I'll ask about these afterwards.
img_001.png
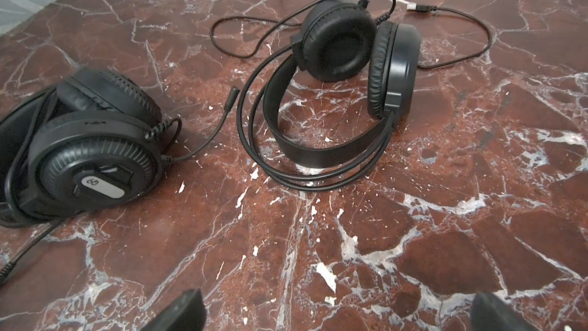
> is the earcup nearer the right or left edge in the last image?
right
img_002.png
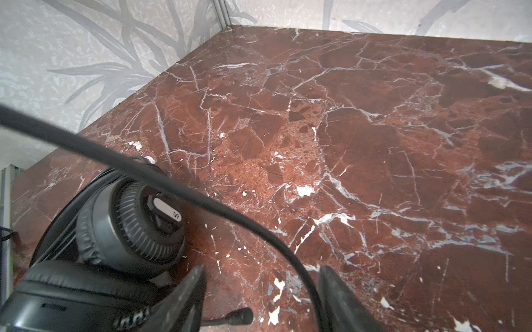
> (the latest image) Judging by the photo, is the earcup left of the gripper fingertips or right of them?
left
